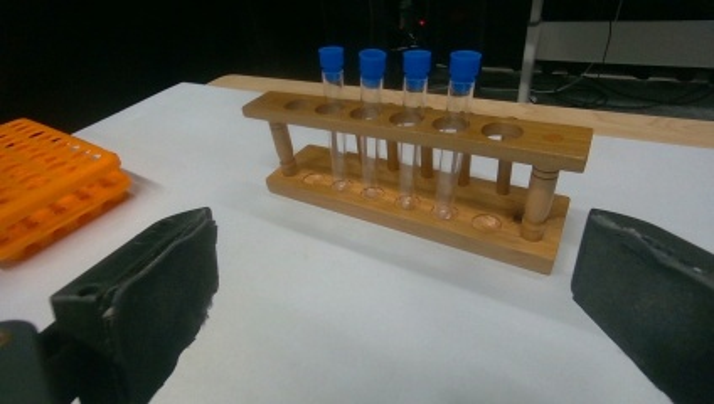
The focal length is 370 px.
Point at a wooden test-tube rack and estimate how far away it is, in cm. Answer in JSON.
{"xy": [507, 223], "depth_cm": 25.0}
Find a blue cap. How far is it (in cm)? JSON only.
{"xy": [372, 56], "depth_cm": 22.0}
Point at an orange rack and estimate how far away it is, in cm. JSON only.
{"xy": [66, 180], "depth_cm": 31.4}
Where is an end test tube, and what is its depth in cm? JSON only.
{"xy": [465, 64], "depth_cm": 19.7}
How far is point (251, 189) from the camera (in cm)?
35.1
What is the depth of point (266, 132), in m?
0.446
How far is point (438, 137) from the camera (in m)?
0.216
